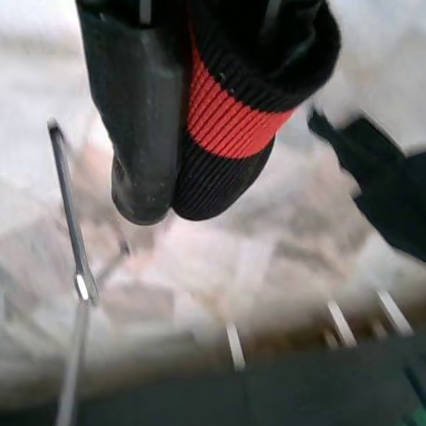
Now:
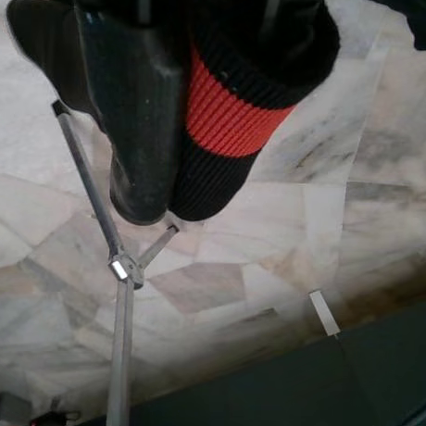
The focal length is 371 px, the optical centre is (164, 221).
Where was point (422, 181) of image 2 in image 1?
[331, 253]
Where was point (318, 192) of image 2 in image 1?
[252, 245]
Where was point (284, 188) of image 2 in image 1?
[226, 236]
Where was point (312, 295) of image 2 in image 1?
[228, 328]
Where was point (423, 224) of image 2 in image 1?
[325, 286]
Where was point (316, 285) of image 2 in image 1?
[232, 320]
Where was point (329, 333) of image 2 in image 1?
[235, 364]
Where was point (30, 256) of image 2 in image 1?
out of view
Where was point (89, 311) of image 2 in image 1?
[27, 307]
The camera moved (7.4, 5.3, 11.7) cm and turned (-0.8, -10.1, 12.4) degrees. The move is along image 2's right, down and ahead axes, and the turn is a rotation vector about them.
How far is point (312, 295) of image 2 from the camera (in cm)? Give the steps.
Same point in image 1: (228, 328)
Lens distortion: small
With the camera's turn undone = (228, 328) rotated by (0.8, 10.1, -12.4) degrees = (320, 304)
Shift in y = 304 - 295 = 9 px, too small to triangulate
Depth ~ 120.8 cm
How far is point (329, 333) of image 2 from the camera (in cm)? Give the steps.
Same point in image 1: (235, 364)
Lens distortion: small
With the camera's turn undone = (235, 364) rotated by (0.8, 10.1, -12.4) degrees = (336, 339)
Shift in x = 336 - 329 = 7 px, too small to triangulate
Depth ~ 110.2 cm
